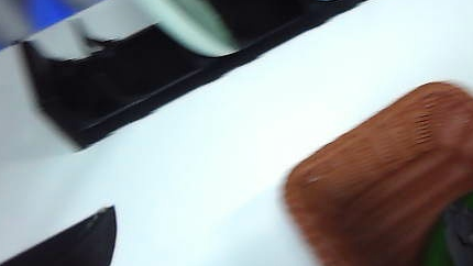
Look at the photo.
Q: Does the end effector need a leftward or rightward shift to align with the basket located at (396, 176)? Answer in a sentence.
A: That's right.
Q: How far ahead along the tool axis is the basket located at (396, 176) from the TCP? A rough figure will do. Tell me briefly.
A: About 31 cm along the axis.
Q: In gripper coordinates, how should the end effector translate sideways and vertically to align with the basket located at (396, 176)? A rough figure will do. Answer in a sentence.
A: It's 11 cm right and 14 cm down in the gripper's frame.
